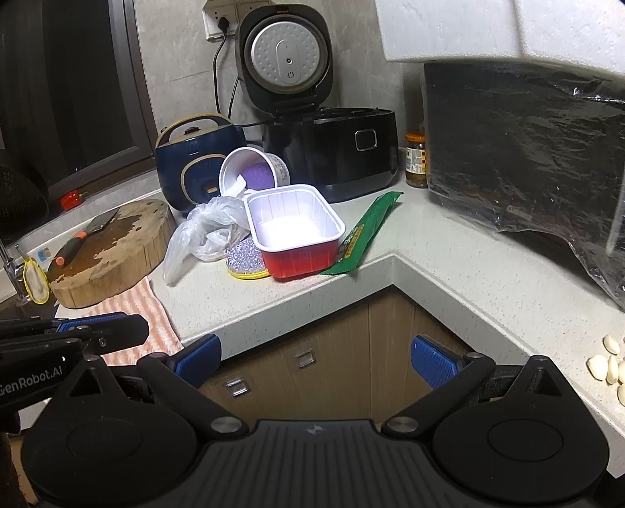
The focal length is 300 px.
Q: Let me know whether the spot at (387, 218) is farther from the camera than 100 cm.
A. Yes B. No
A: B
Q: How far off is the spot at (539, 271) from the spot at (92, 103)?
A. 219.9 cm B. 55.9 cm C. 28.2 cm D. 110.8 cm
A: D
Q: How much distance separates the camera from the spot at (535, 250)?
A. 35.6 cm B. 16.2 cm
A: A
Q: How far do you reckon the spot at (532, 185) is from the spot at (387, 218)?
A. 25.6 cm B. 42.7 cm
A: A
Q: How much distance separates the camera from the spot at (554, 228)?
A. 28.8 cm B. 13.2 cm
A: A
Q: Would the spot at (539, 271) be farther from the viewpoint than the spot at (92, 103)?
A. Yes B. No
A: B
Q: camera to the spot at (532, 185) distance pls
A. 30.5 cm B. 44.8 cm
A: A
